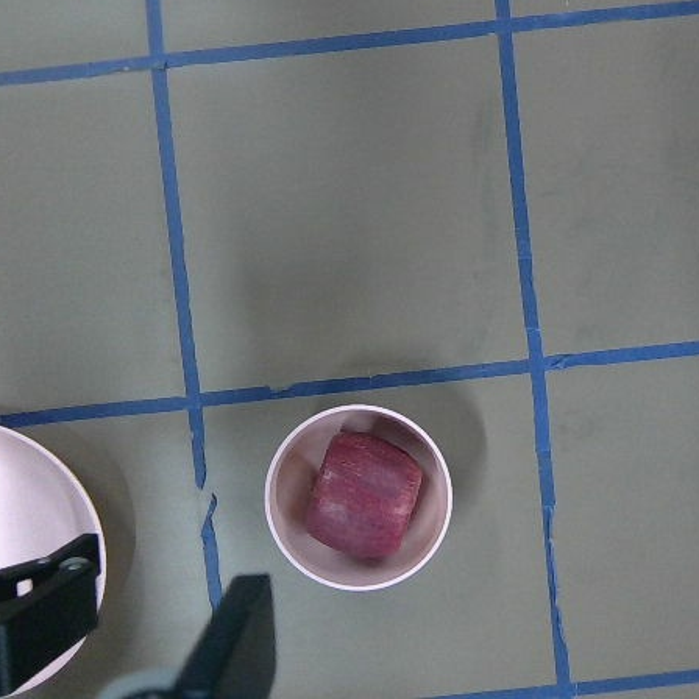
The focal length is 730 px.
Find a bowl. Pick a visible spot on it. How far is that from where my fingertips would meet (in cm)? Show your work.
Where the fingertips would meet: at (489, 587), depth: about 16.0 cm
Bowl: at (298, 457), depth: about 49.6 cm
Forward = object depth - fingertip depth = 49.6 - 16.0 = 33.6 cm
Right of the fingertips: about -10.5 cm
Down from the fingertips: about 3.2 cm
Straight-line distance = sqrt(forward^2 + right^2 + down^2) = sqrt(33.6^2 + (-10.5)^2 + 3.2^2) = 35.3 cm
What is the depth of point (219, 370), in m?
0.51
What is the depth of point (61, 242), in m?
0.51
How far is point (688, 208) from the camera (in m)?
0.51
